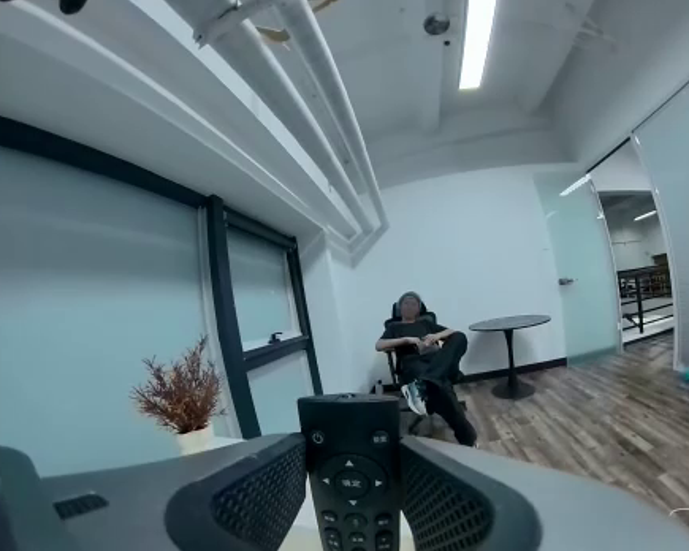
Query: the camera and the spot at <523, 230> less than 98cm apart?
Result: No
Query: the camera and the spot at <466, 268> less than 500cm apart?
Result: Yes
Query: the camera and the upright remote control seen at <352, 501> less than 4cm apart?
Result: No
